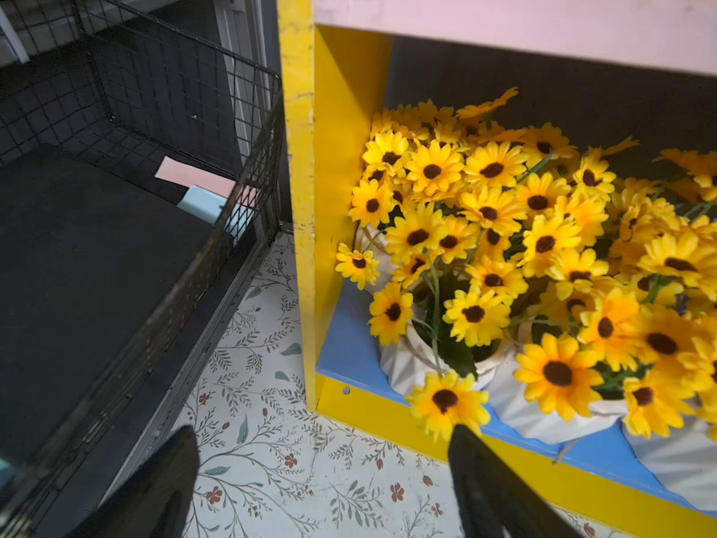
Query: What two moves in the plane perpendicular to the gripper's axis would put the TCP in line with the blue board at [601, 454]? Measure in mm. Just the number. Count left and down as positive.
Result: [-229, 150]
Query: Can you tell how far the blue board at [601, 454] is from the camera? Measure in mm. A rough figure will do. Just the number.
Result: 246
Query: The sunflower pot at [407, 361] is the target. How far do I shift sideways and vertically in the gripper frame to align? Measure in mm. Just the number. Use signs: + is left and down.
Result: [-67, 79]
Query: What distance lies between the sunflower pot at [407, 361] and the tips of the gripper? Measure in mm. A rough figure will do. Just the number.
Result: 156
